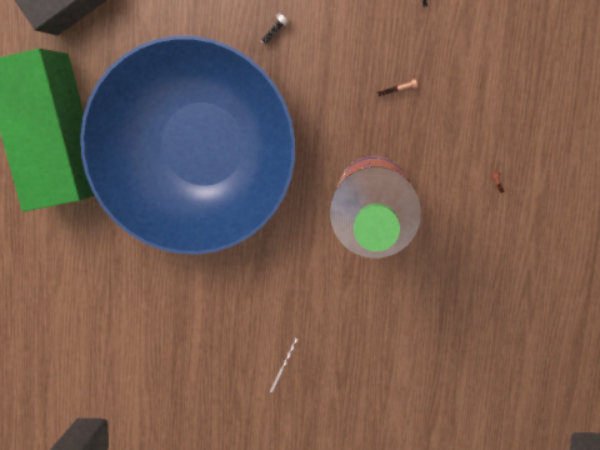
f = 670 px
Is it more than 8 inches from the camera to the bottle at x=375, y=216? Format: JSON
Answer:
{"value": true}
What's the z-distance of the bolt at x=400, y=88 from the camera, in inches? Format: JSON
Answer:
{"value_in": 24.1}
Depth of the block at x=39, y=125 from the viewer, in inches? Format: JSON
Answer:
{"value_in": 23.6}
